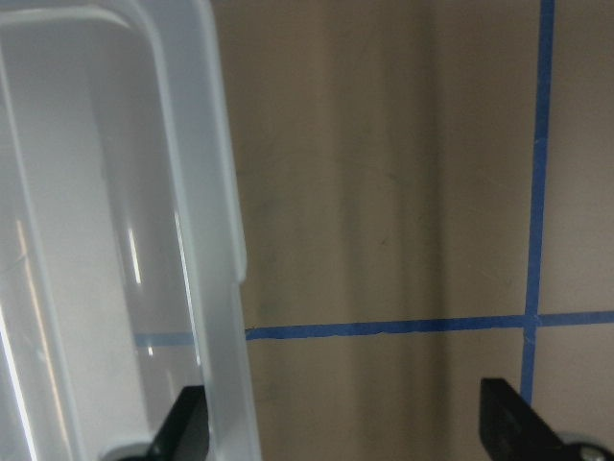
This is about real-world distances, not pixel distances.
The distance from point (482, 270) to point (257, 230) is 16.9 centimetres.
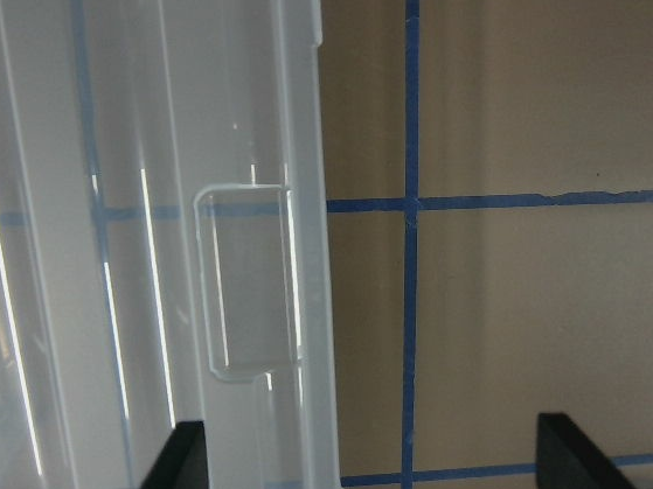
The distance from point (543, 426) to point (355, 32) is 32.1 centimetres.
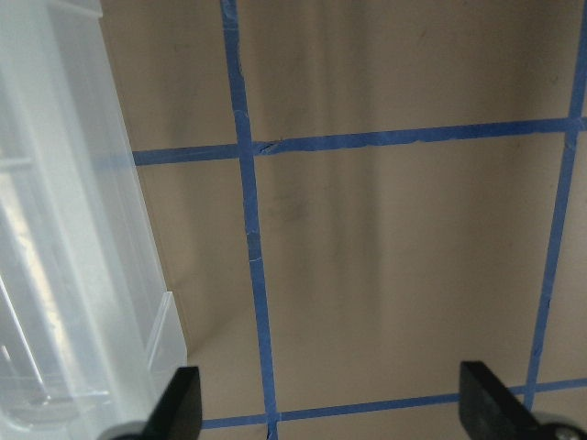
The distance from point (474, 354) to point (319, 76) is 26.9 centimetres.
